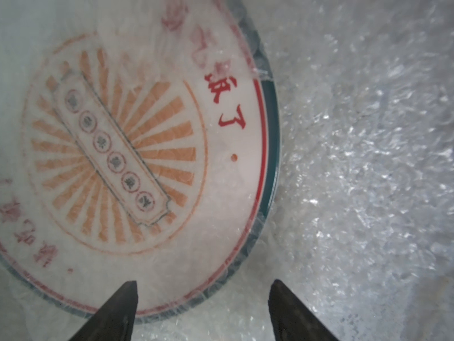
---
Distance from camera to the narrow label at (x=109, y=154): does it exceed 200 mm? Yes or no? no
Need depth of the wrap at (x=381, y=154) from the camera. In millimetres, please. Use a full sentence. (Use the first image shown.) In camera coordinates, the wrap at (x=381, y=154) has a depth of 92 mm.
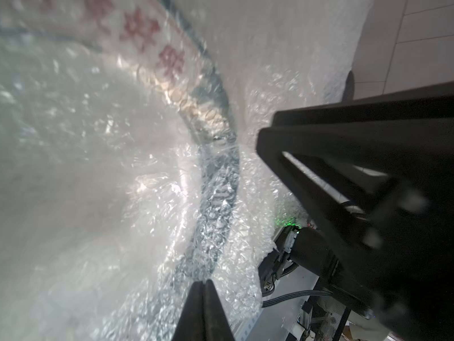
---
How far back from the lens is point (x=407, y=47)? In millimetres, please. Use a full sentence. The distance from the camera to point (x=407, y=47) is 379 mm.
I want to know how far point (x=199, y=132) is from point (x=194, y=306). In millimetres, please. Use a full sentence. distance from point (x=199, y=132) to point (x=194, y=306) is roughly 89 mm
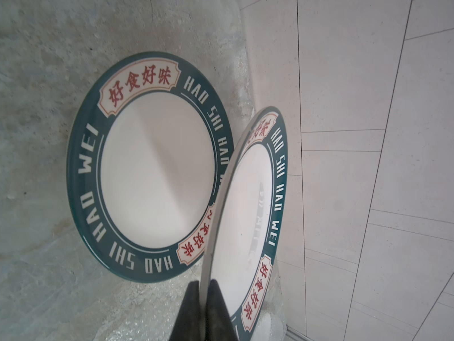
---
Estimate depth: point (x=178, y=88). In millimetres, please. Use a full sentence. Point (x=178, y=88) sits 176 mm from the camera.
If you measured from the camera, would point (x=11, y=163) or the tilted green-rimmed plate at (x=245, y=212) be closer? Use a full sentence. Looking at point (x=11, y=163) and the tilted green-rimmed plate at (x=245, y=212), the camera sits closer to point (x=11, y=163).
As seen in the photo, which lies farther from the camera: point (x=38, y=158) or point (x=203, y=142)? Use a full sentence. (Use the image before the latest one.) Comparing how far point (x=38, y=158) and point (x=203, y=142) are from the camera, the farther is point (x=203, y=142).
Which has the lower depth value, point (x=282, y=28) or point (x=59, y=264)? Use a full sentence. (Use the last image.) Between point (x=282, y=28) and point (x=59, y=264), the one closer to the camera is point (x=59, y=264).
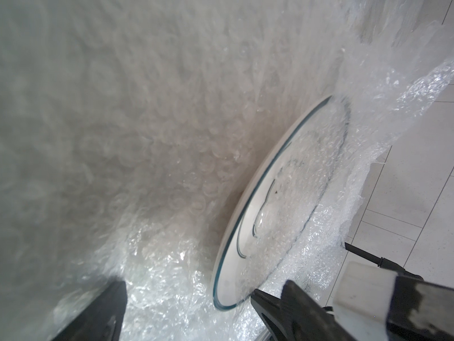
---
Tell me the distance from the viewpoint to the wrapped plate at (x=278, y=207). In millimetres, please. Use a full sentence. Seen from the camera, the wrapped plate at (x=278, y=207) lies at a depth of 175 mm.
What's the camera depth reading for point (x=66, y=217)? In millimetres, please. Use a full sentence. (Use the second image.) Along the camera's viewing axis, point (x=66, y=217) is 83 mm out.
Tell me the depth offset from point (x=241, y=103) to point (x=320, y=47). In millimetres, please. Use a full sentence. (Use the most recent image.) The distance from the camera to point (x=320, y=47) exceeds that to point (x=241, y=103) by 44 mm.
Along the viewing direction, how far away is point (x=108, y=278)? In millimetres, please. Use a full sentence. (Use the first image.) The estimated depth of point (x=108, y=278) from the camera is 110 mm.
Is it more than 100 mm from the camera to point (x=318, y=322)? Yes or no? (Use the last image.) no
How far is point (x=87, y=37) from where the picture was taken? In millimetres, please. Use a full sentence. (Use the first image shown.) The estimated depth of point (x=87, y=37) from the camera is 87 mm.
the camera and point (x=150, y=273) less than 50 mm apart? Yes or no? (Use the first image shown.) no
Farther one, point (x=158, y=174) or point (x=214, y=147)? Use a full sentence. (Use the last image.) Of point (x=158, y=174) and point (x=214, y=147), the one farther from the camera is point (x=214, y=147).
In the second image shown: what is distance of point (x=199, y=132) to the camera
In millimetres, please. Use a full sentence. Point (x=199, y=132) lies at roughly 124 mm from the camera.
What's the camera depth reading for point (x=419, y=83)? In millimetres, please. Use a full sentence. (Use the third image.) In camera coordinates, point (x=419, y=83) has a depth of 271 mm.
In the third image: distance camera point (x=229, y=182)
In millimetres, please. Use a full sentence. The range from the camera to point (x=229, y=182) is 96 mm.
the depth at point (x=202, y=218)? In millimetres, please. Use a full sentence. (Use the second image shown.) Along the camera's viewing axis, point (x=202, y=218) is 147 mm out.
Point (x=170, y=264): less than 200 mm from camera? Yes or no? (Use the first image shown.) yes
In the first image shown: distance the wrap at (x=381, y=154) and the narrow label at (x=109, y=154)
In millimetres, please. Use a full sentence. The wrap at (x=381, y=154) and the narrow label at (x=109, y=154) sit about 131 mm from each other.
